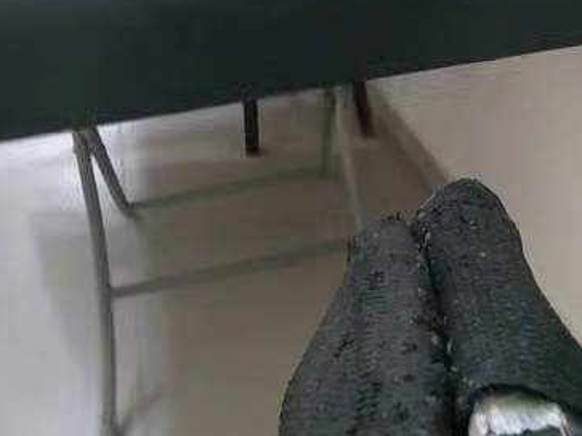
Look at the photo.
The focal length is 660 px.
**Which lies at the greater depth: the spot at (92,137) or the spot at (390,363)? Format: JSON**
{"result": "spot at (92,137)"}

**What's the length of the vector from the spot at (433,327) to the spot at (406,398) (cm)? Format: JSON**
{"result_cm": 0.9}

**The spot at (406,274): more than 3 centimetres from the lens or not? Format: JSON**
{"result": true}

